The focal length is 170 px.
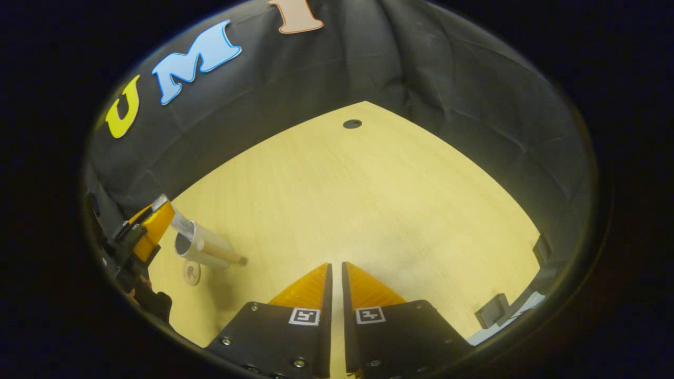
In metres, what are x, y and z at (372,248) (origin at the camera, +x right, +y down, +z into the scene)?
(0.053, 0.098, 0.248)

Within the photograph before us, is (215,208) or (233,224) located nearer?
(233,224)

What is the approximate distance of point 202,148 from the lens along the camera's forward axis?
1.488 feet

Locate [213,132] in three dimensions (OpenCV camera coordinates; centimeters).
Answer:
(-43.7, -24.2, 43.5)

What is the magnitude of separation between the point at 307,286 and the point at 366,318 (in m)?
0.053

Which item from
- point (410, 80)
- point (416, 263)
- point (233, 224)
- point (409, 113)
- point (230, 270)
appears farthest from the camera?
point (409, 113)

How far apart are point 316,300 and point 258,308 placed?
3.6 centimetres

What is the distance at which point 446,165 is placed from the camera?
31.1cm

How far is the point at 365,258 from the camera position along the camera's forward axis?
0.241 m

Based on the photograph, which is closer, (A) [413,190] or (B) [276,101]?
(A) [413,190]

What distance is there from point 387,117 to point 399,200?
0.332 metres

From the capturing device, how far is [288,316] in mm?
61

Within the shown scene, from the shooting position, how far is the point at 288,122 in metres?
0.548

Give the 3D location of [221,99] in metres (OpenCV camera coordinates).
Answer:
(-0.376, -0.347, 0.364)

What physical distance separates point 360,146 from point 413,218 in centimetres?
23.7

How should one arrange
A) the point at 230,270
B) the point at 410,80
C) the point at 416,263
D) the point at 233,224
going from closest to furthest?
the point at 416,263 → the point at 230,270 → the point at 233,224 → the point at 410,80

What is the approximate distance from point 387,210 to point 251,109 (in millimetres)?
540

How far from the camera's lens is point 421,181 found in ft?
0.991

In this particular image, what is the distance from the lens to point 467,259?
0.193m

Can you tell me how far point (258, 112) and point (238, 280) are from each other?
0.559m

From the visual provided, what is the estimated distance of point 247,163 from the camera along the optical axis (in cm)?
47.3

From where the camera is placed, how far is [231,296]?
224mm

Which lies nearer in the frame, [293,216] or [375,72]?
[293,216]
